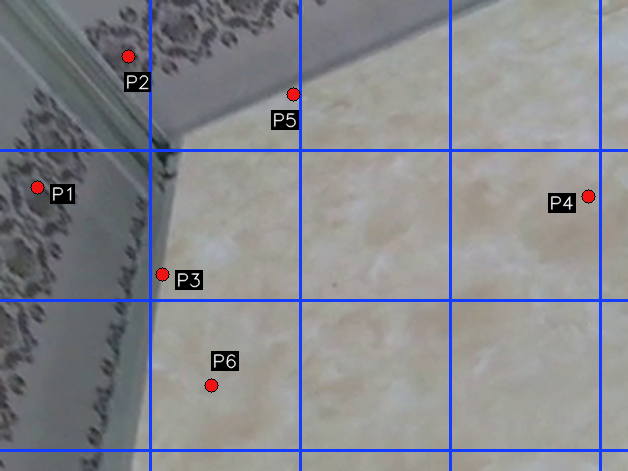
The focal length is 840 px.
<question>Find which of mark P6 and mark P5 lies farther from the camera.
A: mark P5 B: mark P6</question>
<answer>A</answer>
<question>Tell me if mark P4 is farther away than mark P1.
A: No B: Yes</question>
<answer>A</answer>
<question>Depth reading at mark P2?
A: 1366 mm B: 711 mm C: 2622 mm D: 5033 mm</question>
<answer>B</answer>
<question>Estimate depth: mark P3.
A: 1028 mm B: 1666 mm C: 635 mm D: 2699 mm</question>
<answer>C</answer>
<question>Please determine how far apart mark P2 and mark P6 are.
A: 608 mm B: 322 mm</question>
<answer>B</answer>
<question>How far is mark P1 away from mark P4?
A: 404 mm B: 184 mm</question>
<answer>A</answer>
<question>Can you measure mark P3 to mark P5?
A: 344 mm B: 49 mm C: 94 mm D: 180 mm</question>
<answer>D</answer>
